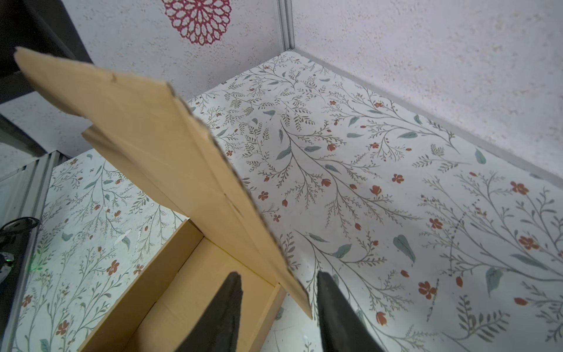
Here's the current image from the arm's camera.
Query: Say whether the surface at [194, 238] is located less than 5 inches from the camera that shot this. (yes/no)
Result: no
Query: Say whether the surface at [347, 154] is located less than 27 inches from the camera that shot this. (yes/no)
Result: yes
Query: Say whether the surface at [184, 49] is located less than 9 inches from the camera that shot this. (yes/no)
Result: no
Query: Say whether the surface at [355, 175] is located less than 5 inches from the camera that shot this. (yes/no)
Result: no
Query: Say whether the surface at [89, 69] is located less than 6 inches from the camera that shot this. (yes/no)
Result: yes
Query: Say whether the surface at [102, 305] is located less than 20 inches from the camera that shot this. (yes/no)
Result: yes
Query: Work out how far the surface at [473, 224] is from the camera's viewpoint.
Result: 9.9 inches
